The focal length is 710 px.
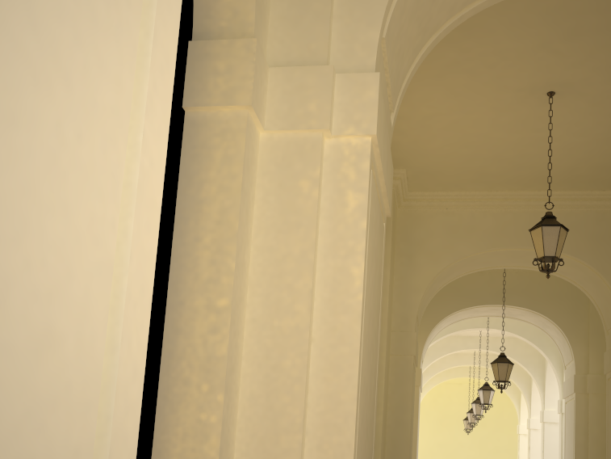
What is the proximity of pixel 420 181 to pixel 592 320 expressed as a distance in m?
6.56

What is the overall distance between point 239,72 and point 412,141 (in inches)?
289

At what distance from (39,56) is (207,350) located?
321 centimetres

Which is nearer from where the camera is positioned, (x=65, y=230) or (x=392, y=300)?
(x=65, y=230)

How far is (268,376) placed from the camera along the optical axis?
417cm

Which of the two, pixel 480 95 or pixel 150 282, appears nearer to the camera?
pixel 150 282

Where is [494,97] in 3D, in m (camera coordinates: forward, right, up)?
(10.08, 2.57, 1.76)

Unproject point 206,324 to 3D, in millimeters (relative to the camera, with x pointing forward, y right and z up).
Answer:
(4026, -569, -539)

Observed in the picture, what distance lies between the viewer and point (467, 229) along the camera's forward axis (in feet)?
43.1

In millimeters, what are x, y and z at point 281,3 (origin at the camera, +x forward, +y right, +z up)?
(4982, -157, 1448)

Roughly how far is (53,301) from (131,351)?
0.80 ft

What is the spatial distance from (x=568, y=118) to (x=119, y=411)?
10388 millimetres

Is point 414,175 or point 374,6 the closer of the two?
point 374,6

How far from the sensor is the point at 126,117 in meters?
1.13

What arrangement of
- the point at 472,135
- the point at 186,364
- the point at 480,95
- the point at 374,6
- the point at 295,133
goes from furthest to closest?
the point at 472,135 > the point at 480,95 > the point at 374,6 > the point at 295,133 > the point at 186,364

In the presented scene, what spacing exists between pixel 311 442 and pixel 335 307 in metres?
0.84

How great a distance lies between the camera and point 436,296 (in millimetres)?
17361

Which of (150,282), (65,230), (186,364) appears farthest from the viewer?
(186,364)

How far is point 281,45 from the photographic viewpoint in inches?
192

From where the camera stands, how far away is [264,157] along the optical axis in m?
4.64

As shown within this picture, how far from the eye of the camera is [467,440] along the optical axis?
36800 millimetres

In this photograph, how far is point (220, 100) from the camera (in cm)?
442

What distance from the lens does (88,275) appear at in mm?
991
